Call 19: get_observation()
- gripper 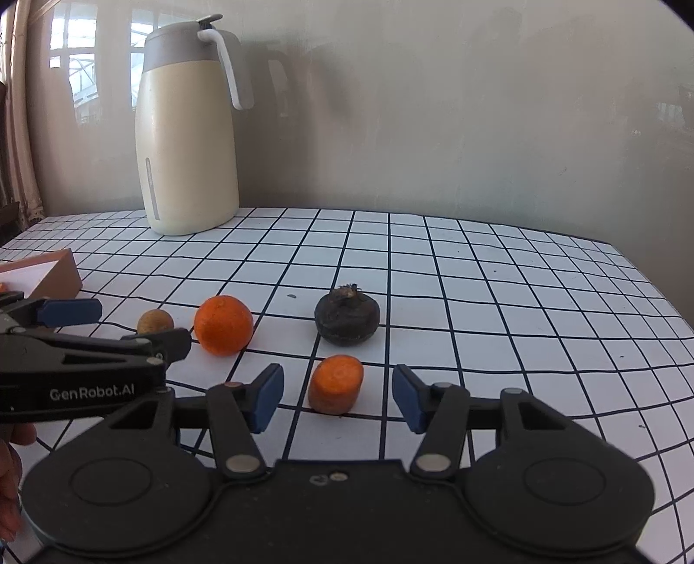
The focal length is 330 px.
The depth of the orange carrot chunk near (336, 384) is 16.0 centimetres.
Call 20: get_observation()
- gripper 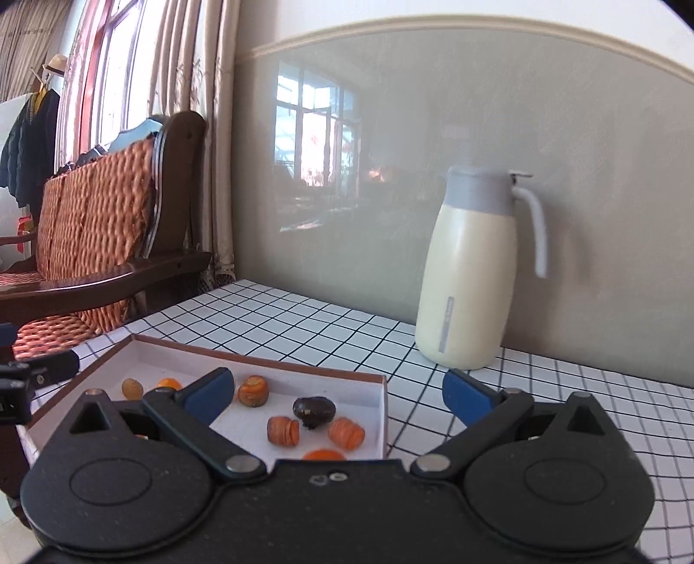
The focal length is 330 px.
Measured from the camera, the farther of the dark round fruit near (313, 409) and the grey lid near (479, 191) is the grey lid.
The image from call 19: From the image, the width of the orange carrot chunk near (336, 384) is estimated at 2.6 centimetres.
